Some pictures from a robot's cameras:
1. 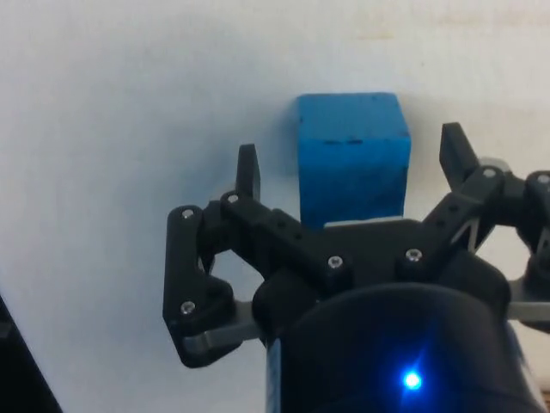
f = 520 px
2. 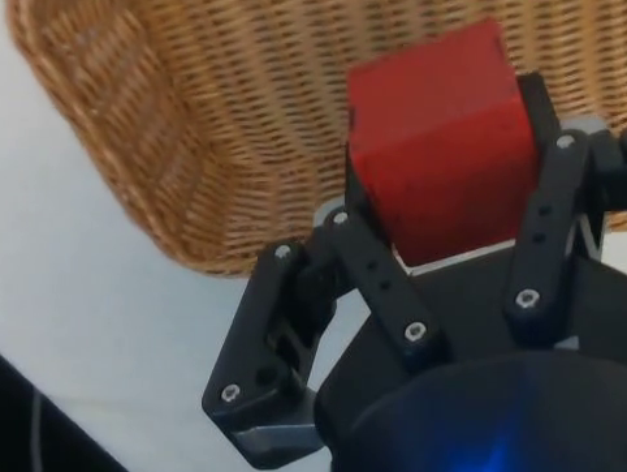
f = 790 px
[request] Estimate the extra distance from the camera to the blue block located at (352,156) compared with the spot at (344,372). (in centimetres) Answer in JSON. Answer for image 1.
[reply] {"estimate_cm": 11.3}
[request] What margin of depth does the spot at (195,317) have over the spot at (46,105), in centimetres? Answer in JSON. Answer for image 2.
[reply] {"estimate_cm": 11.4}
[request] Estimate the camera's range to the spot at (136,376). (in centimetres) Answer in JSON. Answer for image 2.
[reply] {"estimate_cm": 60.9}
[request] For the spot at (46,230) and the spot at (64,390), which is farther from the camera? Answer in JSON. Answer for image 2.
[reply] {"estimate": "spot at (64,390)"}
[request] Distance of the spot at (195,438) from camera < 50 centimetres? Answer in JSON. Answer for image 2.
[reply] {"estimate": false}
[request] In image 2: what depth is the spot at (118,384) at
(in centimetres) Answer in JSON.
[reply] {"estimate_cm": 62.0}
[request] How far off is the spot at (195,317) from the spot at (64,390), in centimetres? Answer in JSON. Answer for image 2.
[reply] {"estimate_cm": 15.4}
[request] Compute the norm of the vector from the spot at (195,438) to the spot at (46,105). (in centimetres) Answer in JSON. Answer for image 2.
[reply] {"estimate_cm": 33.5}
